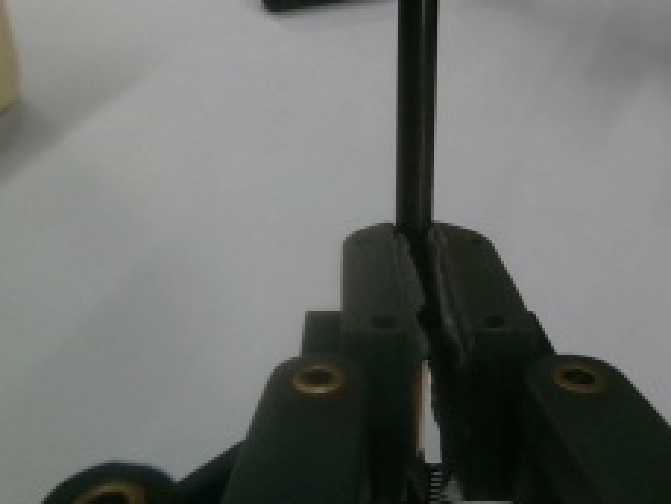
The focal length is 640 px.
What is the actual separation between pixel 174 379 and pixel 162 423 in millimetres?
15

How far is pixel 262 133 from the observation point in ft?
0.907

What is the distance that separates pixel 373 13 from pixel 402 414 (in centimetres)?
31.1

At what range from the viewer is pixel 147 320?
0.213 metres

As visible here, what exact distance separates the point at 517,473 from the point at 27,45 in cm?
28.6

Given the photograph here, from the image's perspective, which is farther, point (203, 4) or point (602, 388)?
point (203, 4)

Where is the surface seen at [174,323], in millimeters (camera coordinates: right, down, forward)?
(-54, 24, 214)

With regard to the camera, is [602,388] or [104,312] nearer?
[602,388]

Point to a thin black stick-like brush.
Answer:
(417, 63)

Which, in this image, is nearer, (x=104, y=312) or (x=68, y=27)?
(x=104, y=312)

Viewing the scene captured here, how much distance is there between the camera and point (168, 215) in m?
0.241

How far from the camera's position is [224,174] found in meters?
0.259

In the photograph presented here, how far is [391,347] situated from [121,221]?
0.181 m

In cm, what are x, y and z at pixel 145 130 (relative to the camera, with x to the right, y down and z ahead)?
(-7.9, -5.1, 26.5)

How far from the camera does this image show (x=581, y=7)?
0.397 meters

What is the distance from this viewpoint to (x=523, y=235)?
268mm

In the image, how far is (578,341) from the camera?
0.786 feet

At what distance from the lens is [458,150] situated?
0.294 m
